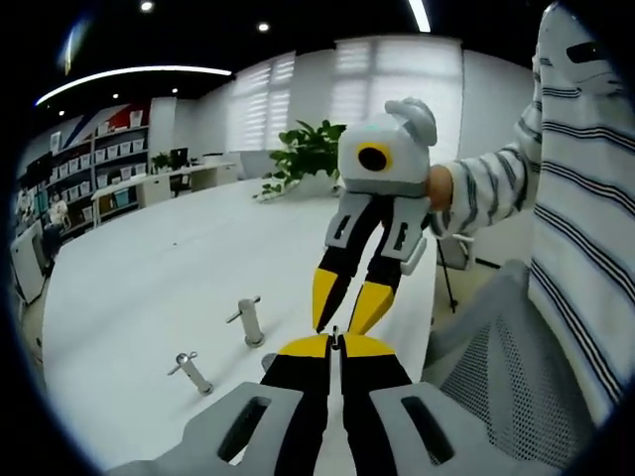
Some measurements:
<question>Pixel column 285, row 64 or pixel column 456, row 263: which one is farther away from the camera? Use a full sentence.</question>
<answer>In this photo, of pixel column 285, row 64 and pixel column 456, row 263, the more distant one is pixel column 285, row 64.</answer>
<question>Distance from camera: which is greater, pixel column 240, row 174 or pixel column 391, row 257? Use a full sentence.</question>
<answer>From the camera's viewpoint, the farther of pixel column 240, row 174 and pixel column 391, row 257 is pixel column 240, row 174.</answer>
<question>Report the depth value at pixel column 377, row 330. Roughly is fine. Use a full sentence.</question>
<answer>Pixel column 377, row 330 sits 27 centimetres from the camera.</answer>
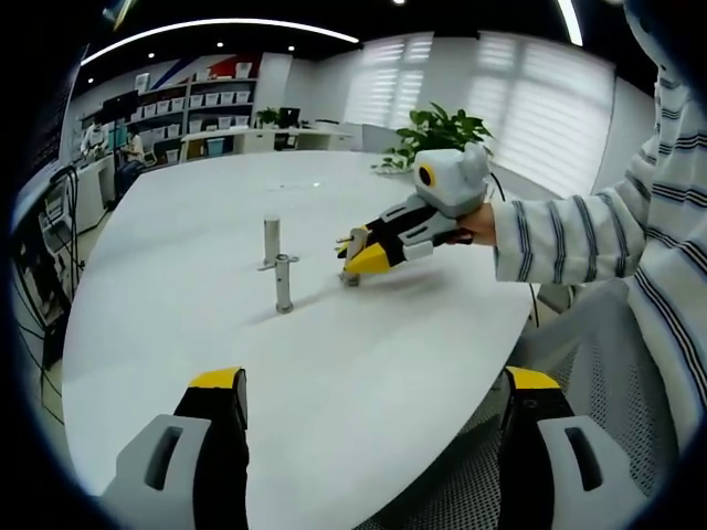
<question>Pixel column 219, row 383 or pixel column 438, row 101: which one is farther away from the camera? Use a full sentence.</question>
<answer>In this photo, of pixel column 219, row 383 and pixel column 438, row 101, the more distant one is pixel column 438, row 101.</answer>
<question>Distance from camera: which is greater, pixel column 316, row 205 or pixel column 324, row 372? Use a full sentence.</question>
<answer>From the camera's viewpoint, the farther of pixel column 316, row 205 and pixel column 324, row 372 is pixel column 316, row 205.</answer>
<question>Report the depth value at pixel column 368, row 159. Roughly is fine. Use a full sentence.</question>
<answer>Pixel column 368, row 159 sits 113 centimetres from the camera.</answer>
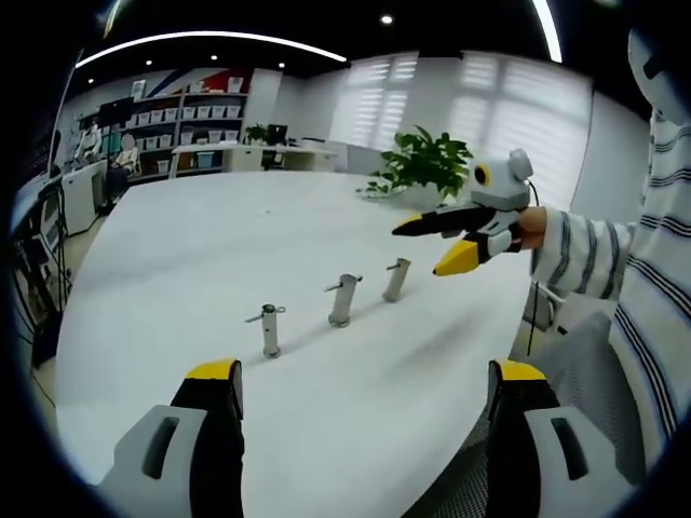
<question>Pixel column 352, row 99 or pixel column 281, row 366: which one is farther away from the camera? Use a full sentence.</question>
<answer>In this photo, of pixel column 352, row 99 and pixel column 281, row 366, the more distant one is pixel column 352, row 99.</answer>
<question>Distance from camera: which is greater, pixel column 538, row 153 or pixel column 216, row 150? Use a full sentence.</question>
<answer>From the camera's viewpoint, the farther of pixel column 538, row 153 and pixel column 216, row 150 is pixel column 216, row 150.</answer>
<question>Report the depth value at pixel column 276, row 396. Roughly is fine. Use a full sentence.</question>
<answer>Pixel column 276, row 396 sits 17 centimetres from the camera.</answer>
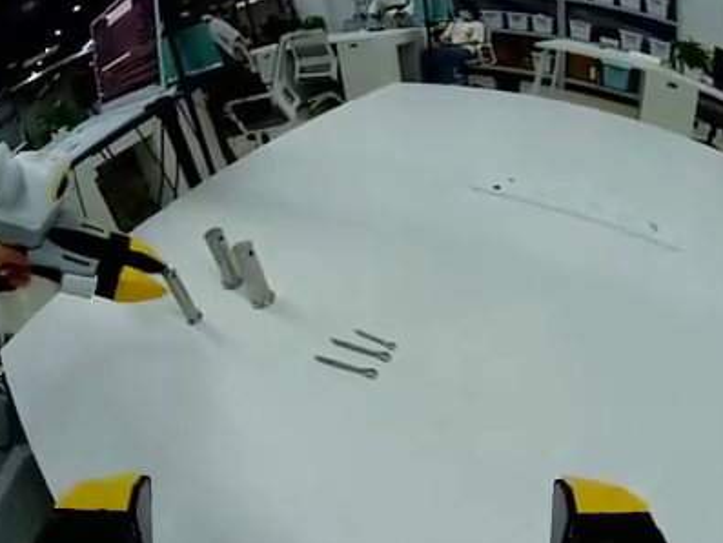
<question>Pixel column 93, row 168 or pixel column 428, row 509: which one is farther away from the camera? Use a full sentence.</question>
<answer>In this photo, of pixel column 93, row 168 and pixel column 428, row 509, the more distant one is pixel column 93, row 168.</answer>
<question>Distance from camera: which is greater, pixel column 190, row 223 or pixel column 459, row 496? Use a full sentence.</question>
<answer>From the camera's viewpoint, the farther of pixel column 190, row 223 and pixel column 459, row 496 is pixel column 190, row 223.</answer>
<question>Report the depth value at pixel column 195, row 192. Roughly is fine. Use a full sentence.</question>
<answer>Pixel column 195, row 192 sits 62 centimetres from the camera.</answer>
